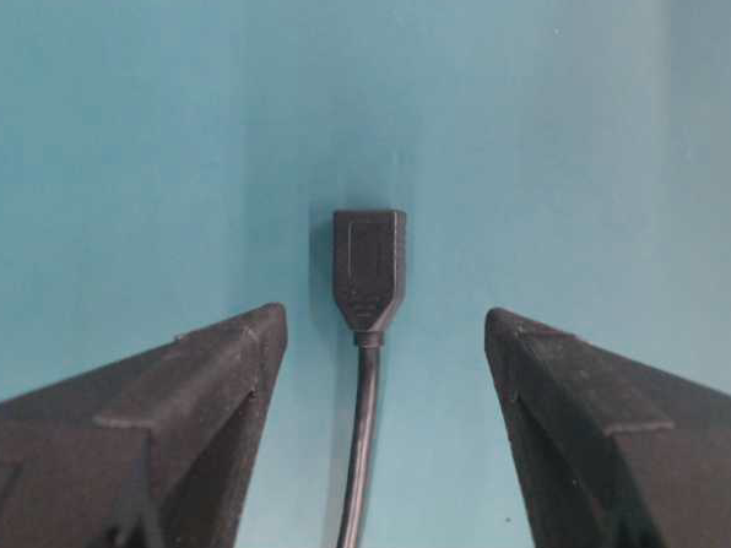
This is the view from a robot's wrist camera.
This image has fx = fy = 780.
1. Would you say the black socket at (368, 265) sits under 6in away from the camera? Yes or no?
No
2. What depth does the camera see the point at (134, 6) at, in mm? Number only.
203
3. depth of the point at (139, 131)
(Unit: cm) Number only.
20
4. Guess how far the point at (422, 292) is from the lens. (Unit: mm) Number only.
204
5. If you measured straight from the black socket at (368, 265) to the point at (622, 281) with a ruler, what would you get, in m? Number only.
0.07
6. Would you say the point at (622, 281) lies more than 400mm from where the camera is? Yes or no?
No
